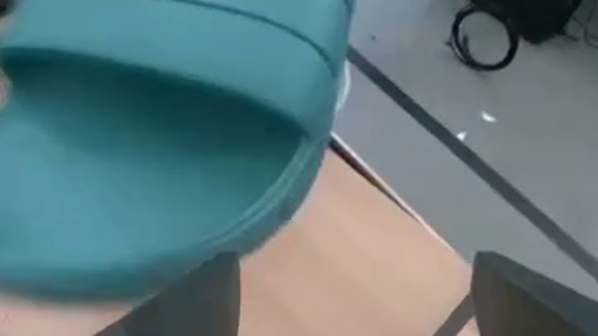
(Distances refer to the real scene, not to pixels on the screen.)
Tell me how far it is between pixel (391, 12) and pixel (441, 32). 0.24 m
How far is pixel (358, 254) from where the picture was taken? 0.41 m
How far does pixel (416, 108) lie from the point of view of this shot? 2.05 m
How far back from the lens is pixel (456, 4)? 2.58 m
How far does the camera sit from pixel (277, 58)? 0.15 m
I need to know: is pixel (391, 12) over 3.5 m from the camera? no
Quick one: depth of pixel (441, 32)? 2.41 m
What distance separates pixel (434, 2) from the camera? 2.57 m
